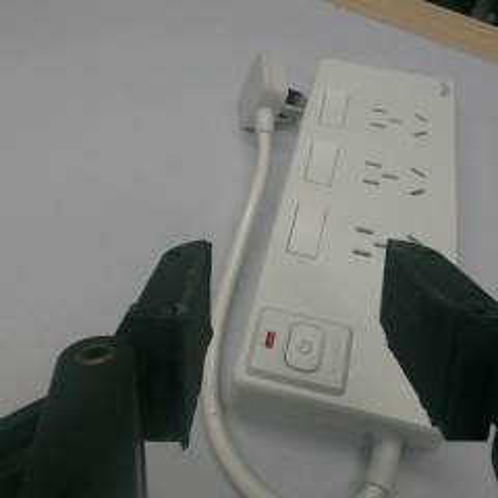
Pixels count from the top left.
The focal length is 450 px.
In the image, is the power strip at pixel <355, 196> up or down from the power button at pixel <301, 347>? up
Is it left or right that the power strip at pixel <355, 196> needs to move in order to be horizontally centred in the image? left
